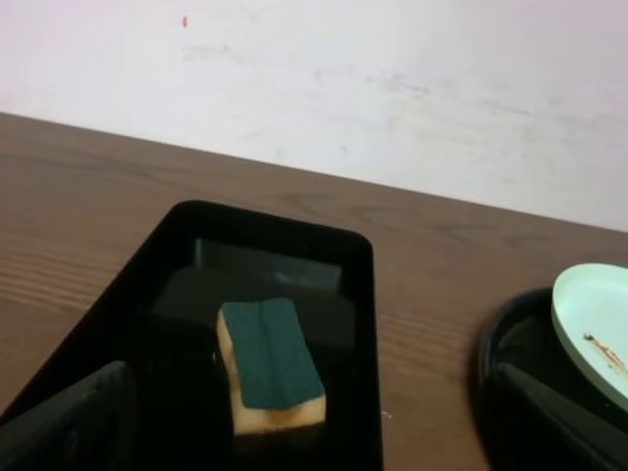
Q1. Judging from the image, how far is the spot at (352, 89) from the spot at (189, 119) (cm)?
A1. 23.1

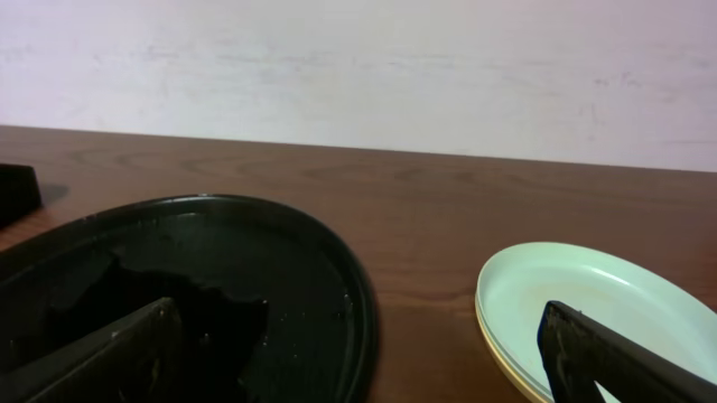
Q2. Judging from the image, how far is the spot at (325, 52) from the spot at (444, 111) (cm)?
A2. 20.1

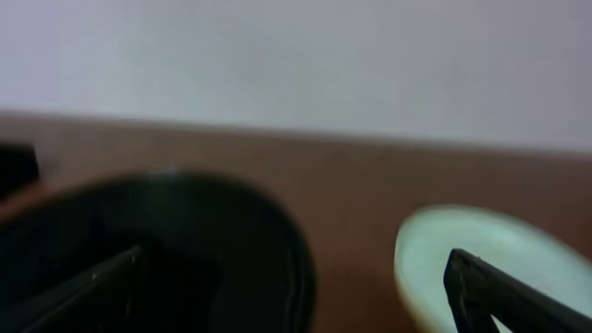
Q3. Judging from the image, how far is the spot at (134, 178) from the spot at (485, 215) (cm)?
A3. 46.8

